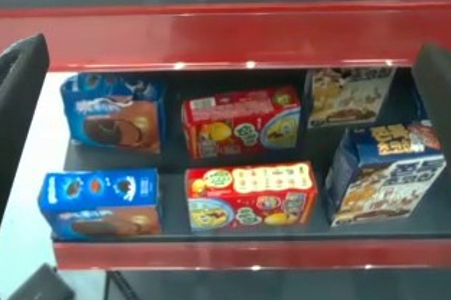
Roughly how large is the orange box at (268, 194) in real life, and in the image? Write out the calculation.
Physical size ≈ 14.1 cm
Edges: (188, 200), (316, 192)
Size in the image = √((316 − 188)² + (200 − 192)²) = 128 px
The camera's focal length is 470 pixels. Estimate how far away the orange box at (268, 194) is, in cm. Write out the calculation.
Depth = focal length × physical size / size in the image = 470 × 14.1 / 128 = 51.8 cm
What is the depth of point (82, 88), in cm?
59.5
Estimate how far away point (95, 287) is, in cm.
91.6
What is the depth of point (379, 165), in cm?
47.0
